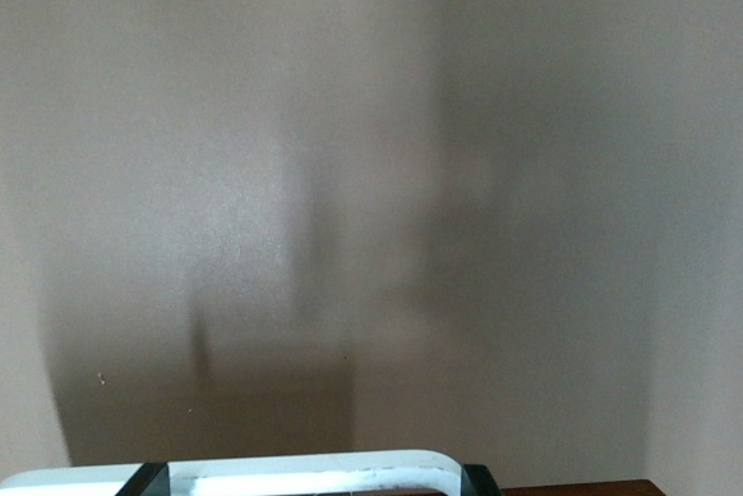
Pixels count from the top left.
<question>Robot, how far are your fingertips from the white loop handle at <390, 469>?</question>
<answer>approx. 2.6 centimeters</answer>
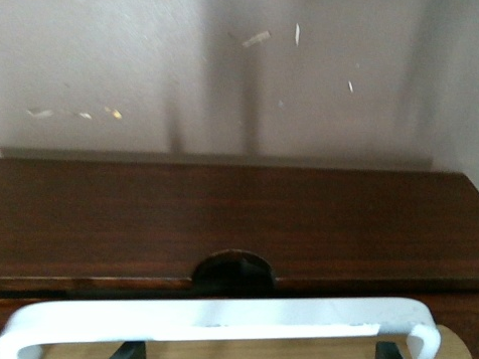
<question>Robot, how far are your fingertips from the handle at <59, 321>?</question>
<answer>approx. 7.8 centimeters</answer>
